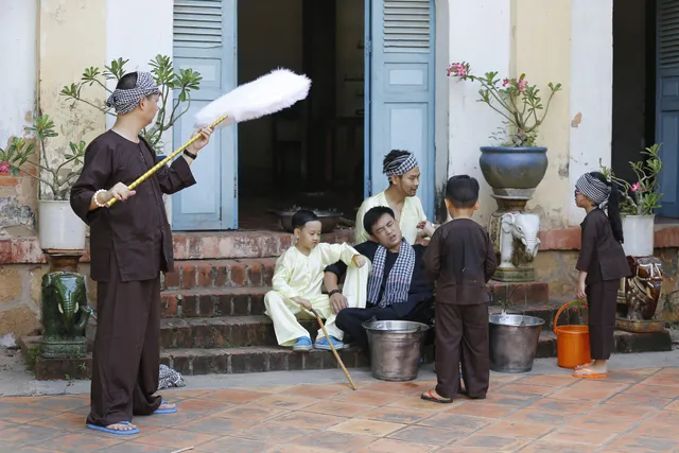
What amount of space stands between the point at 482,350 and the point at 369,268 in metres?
1.35

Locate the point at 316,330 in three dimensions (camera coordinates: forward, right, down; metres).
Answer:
(7.89, -0.17, 0.77)

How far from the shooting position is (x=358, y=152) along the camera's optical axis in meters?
15.9

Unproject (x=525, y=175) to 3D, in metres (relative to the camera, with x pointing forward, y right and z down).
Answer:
(8.77, 1.54, -0.42)

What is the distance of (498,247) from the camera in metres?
8.91

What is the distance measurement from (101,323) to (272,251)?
2.93 m

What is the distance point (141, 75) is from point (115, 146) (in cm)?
46

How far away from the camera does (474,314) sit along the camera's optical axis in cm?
686

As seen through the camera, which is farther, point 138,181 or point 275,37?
point 275,37

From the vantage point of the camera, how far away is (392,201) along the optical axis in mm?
8180

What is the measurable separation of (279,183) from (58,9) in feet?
28.1

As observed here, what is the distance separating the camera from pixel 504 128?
927cm

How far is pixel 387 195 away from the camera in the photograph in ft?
26.9

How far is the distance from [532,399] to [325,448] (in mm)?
1726

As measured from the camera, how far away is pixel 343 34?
16531 mm

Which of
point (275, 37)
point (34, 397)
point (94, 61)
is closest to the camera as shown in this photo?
point (34, 397)

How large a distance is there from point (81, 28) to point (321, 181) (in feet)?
27.2

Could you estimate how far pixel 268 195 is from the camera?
45.9 feet

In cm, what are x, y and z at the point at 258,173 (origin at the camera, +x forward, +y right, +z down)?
(1705, -130, -85)

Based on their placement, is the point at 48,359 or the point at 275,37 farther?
the point at 275,37

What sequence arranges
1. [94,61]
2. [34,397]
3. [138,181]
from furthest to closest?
[94,61] > [34,397] > [138,181]

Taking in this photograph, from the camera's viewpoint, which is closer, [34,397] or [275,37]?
[34,397]

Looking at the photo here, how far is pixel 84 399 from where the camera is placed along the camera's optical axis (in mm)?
6770
